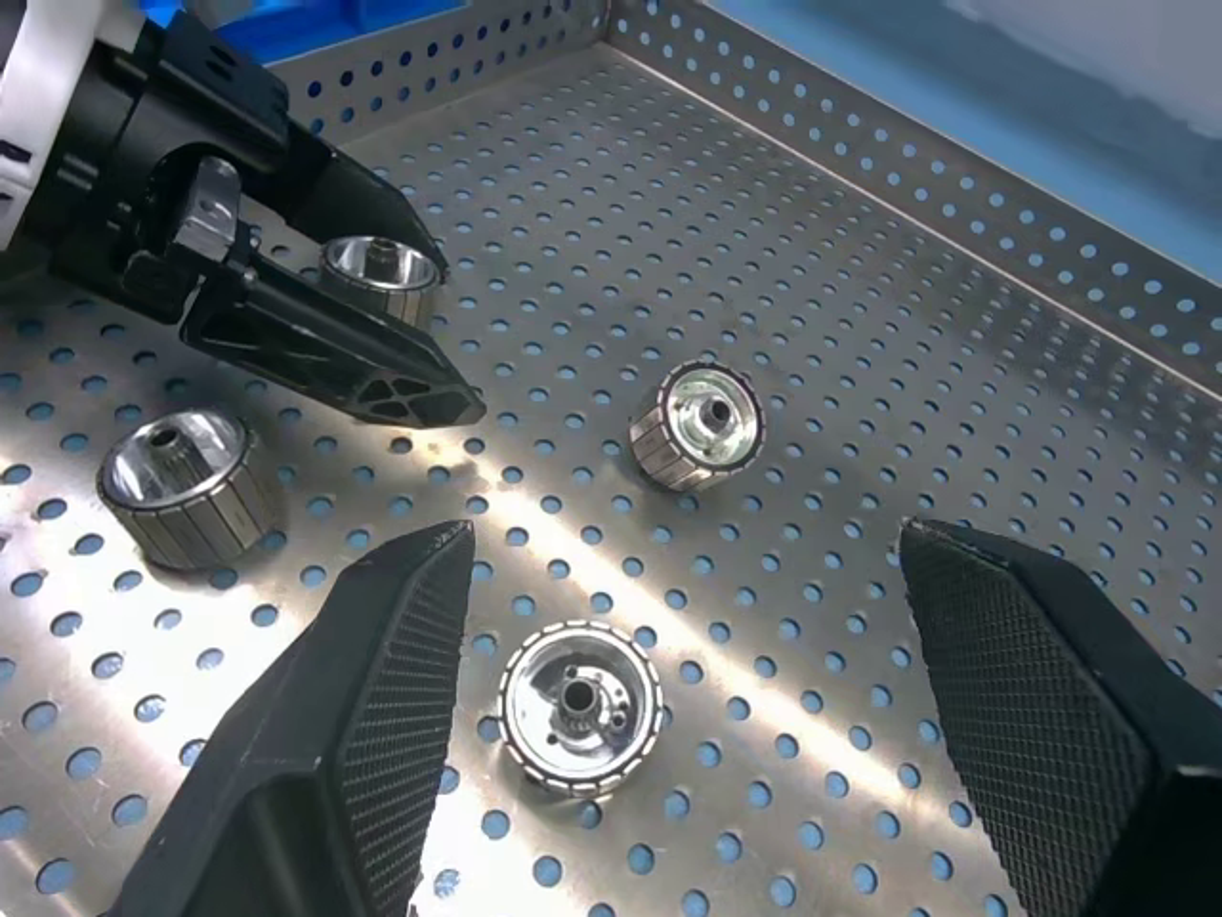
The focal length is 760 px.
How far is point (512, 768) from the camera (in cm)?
19.3
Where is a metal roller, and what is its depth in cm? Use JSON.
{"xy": [184, 478], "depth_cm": 18.2}
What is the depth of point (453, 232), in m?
0.304
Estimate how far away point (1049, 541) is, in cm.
27.6
